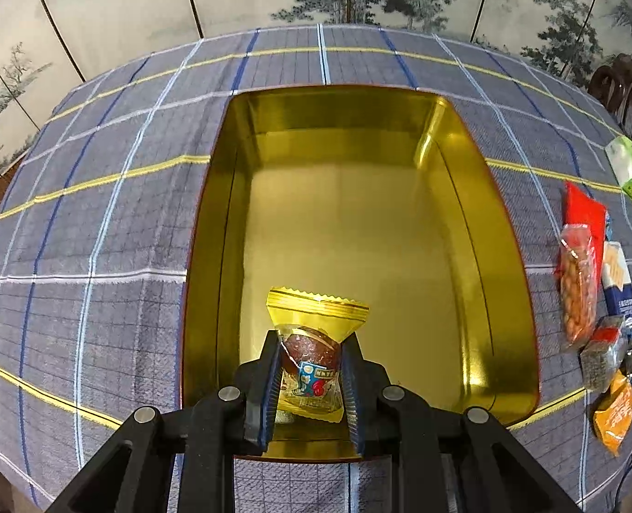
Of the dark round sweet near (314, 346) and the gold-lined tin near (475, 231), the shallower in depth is the dark round sweet.
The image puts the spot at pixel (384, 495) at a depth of 12 cm.
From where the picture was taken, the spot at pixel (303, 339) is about 11 cm away.
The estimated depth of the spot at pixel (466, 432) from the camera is 6 cm.
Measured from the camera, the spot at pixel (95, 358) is 15 cm away.
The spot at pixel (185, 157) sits 23 cm from the camera.
